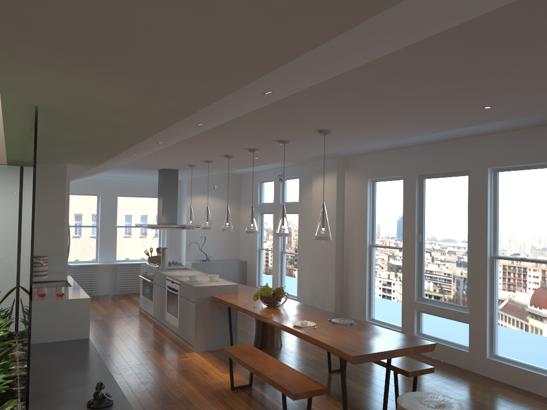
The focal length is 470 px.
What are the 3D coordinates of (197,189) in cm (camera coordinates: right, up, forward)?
(-169, 35, 1059)

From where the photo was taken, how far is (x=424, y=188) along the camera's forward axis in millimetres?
6253

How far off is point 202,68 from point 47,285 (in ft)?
18.7

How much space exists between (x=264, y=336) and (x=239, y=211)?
5113 millimetres

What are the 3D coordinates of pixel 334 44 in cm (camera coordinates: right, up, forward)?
(19, 51, 151)

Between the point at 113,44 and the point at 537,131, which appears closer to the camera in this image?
the point at 113,44

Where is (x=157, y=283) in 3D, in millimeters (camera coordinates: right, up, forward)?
(-1844, -1256, 7552)

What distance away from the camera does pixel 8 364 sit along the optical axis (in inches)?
136

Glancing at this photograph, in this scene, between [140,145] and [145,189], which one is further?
[145,189]

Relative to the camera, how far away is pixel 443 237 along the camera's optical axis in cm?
596

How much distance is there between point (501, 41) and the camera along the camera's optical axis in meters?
2.08

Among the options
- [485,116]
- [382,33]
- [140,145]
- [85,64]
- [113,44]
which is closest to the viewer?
[113,44]

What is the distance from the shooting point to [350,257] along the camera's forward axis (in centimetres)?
745

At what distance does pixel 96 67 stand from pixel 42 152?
2866 millimetres

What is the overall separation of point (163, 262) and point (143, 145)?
409 cm

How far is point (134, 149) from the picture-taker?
13.8 ft

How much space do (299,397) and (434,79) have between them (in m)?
2.50

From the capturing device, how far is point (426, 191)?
20.5 feet

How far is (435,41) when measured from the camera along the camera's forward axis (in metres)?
2.10

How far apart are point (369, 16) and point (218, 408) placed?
3890mm

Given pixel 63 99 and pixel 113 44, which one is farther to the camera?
pixel 63 99

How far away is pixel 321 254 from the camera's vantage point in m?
7.94

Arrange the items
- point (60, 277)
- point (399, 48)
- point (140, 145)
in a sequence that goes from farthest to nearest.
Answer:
point (60, 277) → point (140, 145) → point (399, 48)
